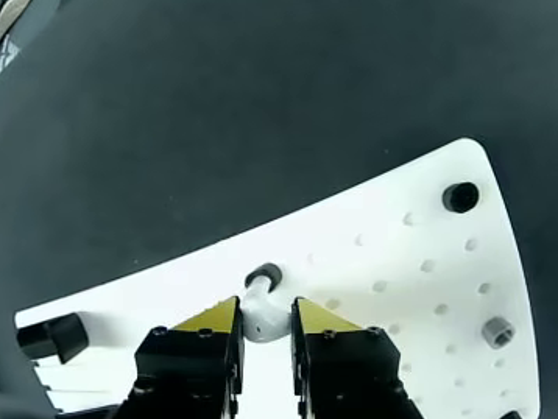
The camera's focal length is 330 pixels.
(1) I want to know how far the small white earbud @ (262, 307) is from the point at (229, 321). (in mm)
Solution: 11
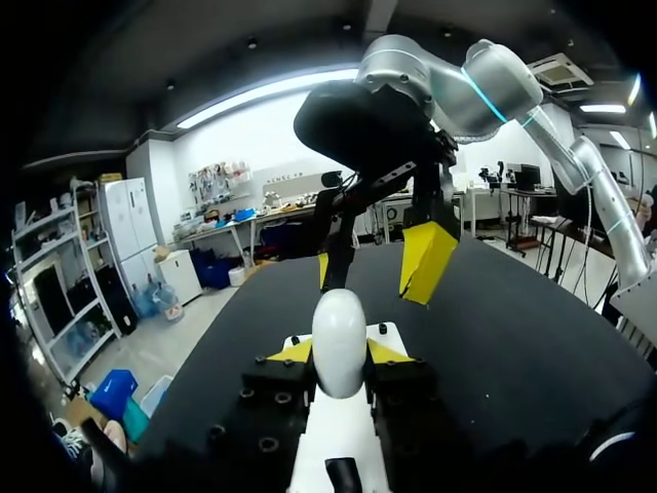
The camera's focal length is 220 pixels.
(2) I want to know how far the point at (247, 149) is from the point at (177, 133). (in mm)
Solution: 1580
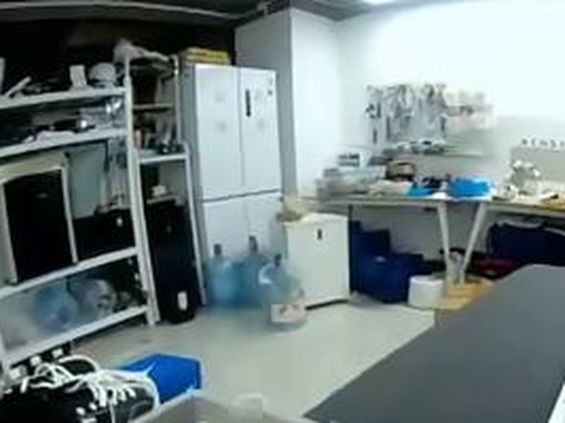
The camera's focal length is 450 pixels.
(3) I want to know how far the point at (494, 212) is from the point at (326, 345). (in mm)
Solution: 1569
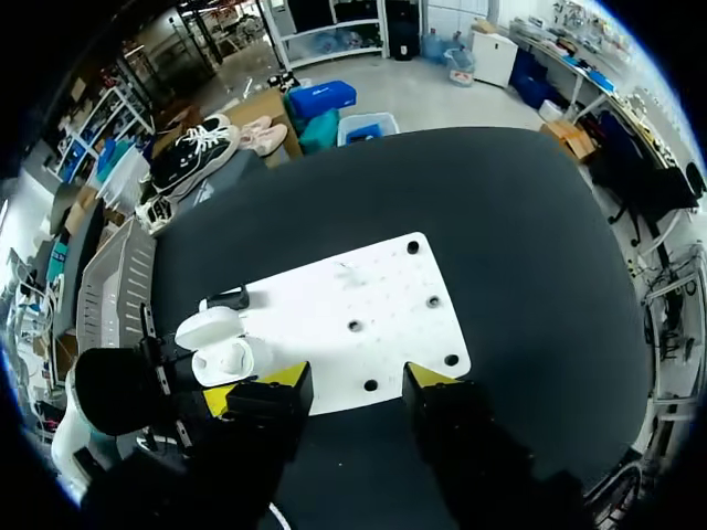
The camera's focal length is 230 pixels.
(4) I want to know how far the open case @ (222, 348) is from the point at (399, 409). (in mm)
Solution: 174
